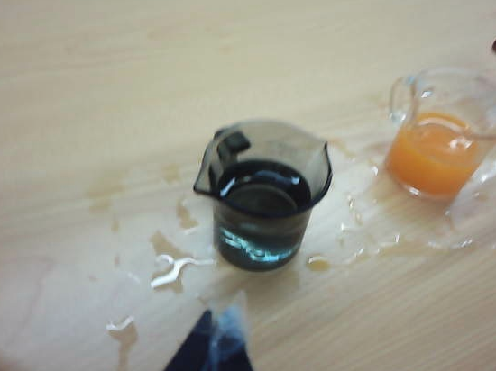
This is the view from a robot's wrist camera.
Q1. In which direction and by how much should the end effector translate sideways to align with the measuring cup at [264, 174]? Tell me briefly.
A1. Just about 0.5 inches to the right.

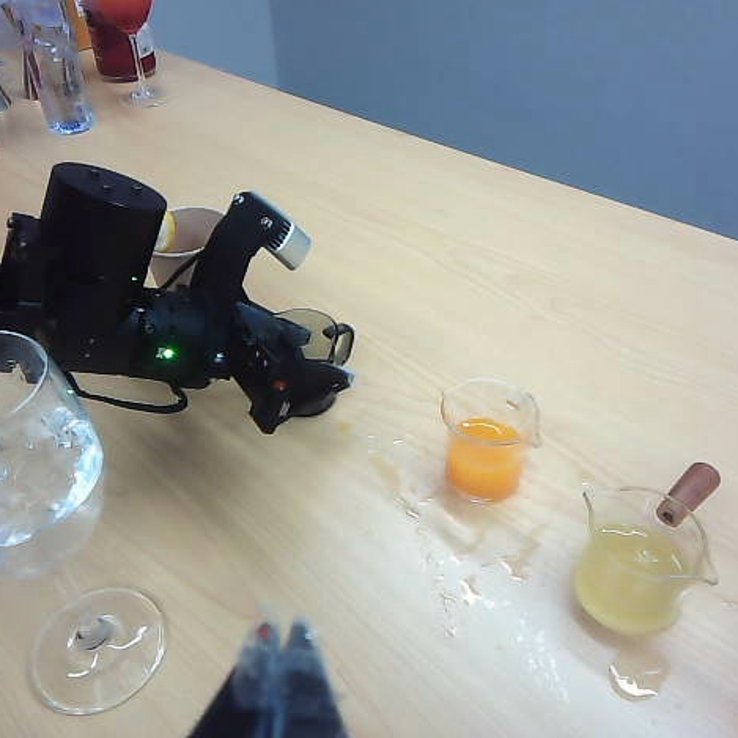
Q2. In which direction and by how much should the end effector translate sideways to align with the measuring cup at [638, 564]? Tell me briefly.
A2. Just about 6.6 inches to the right.

